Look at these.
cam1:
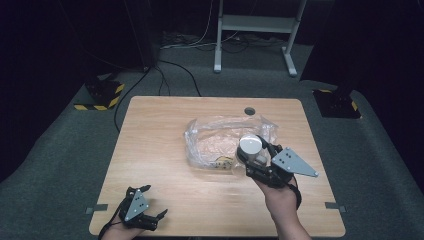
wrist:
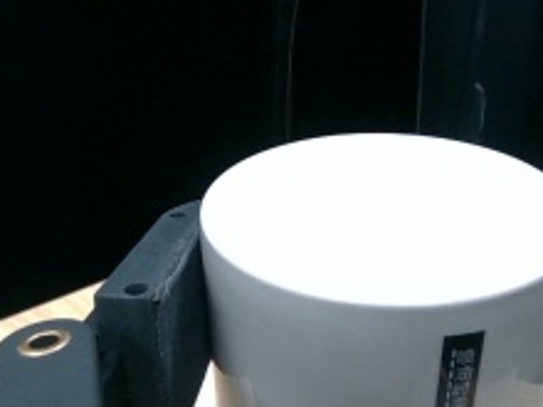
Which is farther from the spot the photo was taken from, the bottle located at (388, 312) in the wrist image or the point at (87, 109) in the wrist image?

the point at (87, 109) in the wrist image

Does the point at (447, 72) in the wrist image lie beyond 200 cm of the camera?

no

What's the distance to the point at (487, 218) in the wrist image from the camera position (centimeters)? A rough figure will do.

8 cm

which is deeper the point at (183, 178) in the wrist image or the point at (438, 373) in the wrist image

the point at (183, 178) in the wrist image

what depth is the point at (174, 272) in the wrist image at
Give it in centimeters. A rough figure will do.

8 cm

